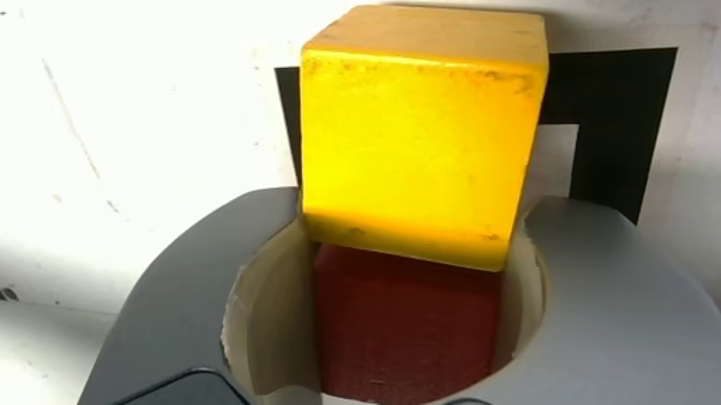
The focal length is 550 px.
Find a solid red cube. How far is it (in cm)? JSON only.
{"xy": [407, 323], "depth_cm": 11.4}
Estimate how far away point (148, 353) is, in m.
0.08
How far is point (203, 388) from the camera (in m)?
0.07
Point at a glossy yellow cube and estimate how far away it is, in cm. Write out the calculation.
Pixel: (415, 161)
Edge pixels: (302, 127), (530, 143)
Apparent span = sqrt((530 - 302)**2 + (143 - 127)**2) = 229 px
Physical span ~ 4.0 cm
Distance from the camera = focal length * physical span / apparent span = 550 * 4.0 / 229 = 9.6 cm
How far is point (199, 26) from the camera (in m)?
0.15
